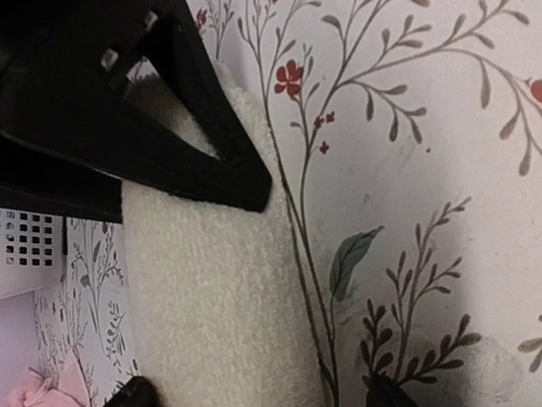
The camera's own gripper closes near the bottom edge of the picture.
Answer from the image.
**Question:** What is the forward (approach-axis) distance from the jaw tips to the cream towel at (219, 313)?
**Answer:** 0.008 m

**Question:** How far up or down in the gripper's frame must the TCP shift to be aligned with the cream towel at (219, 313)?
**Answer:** Up: 0.024 m

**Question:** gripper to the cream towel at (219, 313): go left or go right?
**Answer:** Left

